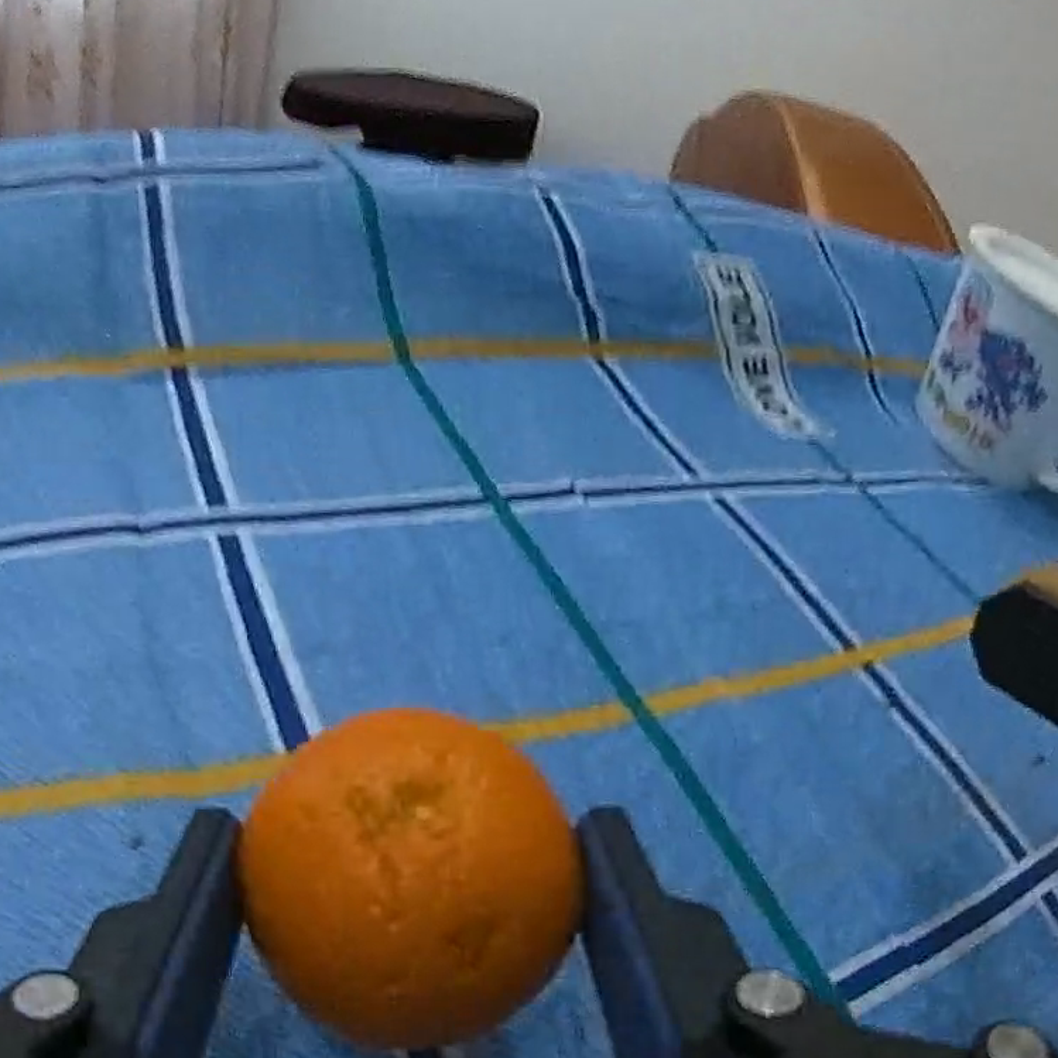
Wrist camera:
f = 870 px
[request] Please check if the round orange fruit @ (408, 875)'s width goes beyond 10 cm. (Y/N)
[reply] N
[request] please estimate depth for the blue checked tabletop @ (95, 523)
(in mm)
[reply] 212 mm
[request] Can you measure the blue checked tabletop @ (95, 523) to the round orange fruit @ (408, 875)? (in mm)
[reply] 150 mm
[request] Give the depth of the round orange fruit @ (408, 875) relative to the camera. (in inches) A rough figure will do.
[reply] 4 in
